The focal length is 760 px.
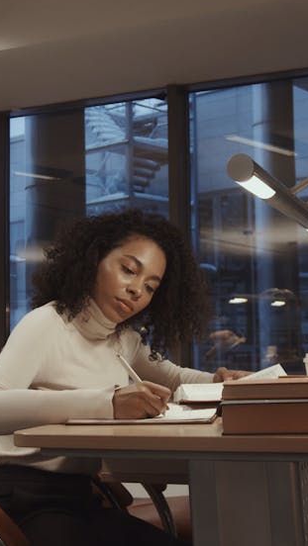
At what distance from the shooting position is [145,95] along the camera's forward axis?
395 cm

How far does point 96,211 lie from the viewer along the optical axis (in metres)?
4.00

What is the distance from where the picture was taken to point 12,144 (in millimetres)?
4221

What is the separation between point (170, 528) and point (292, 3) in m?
2.08

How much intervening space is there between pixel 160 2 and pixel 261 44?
1.60 feet

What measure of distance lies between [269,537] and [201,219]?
2794mm

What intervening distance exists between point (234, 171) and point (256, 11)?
1631 mm

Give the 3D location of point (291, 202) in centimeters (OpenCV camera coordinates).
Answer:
(35, -18, 191)

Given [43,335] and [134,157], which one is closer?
[43,335]

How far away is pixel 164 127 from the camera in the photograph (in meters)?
3.89

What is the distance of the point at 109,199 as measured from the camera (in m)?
3.98

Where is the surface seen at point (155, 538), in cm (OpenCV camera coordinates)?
(0, 49, 142)

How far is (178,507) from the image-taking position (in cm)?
229

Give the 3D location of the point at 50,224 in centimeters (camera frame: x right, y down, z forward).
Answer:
(-56, -26, 411)

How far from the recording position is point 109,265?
1918 mm

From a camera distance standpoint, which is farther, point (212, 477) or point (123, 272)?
point (123, 272)

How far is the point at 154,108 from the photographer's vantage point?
12.9ft

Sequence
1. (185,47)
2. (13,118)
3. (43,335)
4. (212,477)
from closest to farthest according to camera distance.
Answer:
(212,477)
(43,335)
(185,47)
(13,118)

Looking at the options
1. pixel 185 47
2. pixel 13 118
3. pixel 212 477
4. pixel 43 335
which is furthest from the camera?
pixel 13 118

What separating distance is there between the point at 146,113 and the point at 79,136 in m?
0.40

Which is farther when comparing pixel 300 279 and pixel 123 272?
pixel 300 279

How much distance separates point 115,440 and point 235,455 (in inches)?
6.9

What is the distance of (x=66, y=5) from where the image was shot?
3.40 meters
